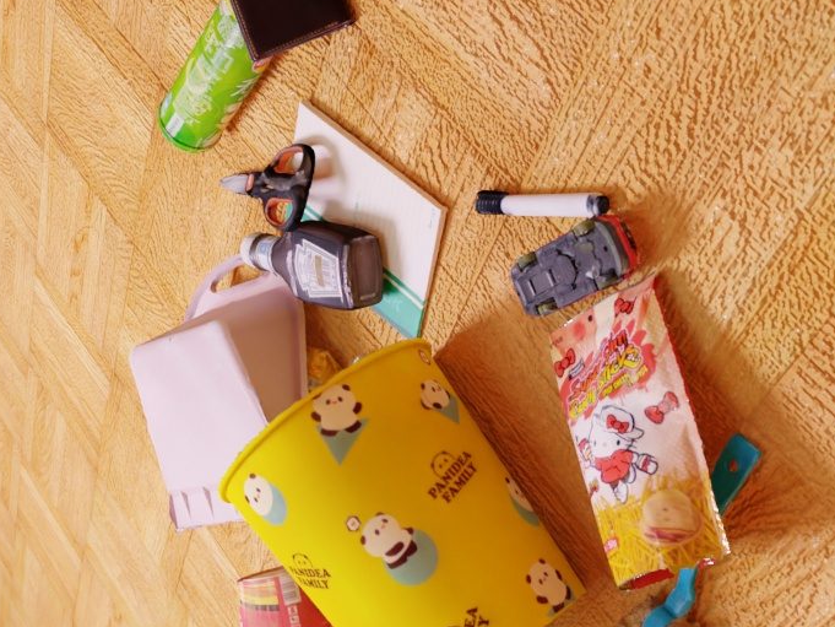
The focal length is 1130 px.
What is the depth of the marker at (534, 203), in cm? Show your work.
Edge pixels: (475, 202), (610, 206)
Physical span across the line of sight ≈ 10.3 cm
Apparent span = √((610 - 475)² + (206 - 202)²) = 135 px
Depth = focal length × physical span / apparent span = 1130 × 10.3 / 135 = 86.2 cm
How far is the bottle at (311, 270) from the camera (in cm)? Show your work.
Edge pixels: (241, 250), (383, 274)
Physical span across the line of sight ≈ 14.0 cm
Apparent span = √((383 - 241)² + (274 - 250)²) = 144 px
Depth = focal length × physical span / apparent span = 1130 × 14.0 / 144 = 109.9 cm
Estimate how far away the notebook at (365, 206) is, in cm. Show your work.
Edge pixels: (301, 102), (415, 337)
Physical span across the line of sight ≈ 24.4 cm
Apparent span = √((415 - 301)² + (337 - 102)²) = 261 px
Depth = focal length × physical span / apparent span = 1130 × 24.4 / 261 = 105.6 cm
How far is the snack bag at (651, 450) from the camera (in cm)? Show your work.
Edge pixels: (596, 302), (675, 574)
Physical span across the line of sight ≈ 20.4 cm
Apparent span = √((675 - 596)² + (574 - 302)²) = 283 px
Depth = focal length × physical span / apparent span = 1130 × 20.4 / 283 = 81.5 cm
